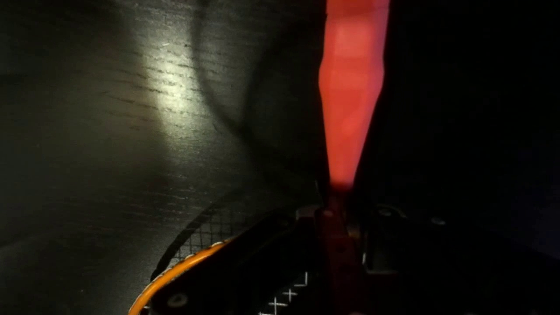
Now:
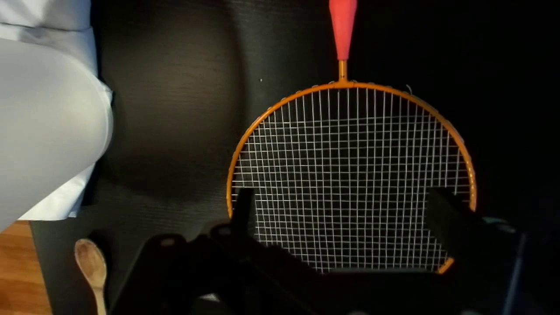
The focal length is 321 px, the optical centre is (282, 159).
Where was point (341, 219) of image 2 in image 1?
out of view
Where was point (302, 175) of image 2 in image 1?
out of view
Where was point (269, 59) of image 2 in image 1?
[204, 150]
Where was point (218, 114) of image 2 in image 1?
[109, 232]
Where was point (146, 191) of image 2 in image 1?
out of view
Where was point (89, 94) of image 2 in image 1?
out of view
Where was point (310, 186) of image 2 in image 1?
out of view
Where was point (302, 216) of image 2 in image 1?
out of view
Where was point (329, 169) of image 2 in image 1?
out of view
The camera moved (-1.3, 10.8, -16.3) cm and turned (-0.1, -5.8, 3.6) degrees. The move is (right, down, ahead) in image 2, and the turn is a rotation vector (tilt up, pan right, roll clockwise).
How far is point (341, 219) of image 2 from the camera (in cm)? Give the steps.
Match in image 1: out of view, so can't triangulate
Depth by eye ≈ 40.2 cm
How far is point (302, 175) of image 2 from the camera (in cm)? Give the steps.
Match in image 1: out of view, so can't triangulate
Depth by eye ≈ 39.7 cm
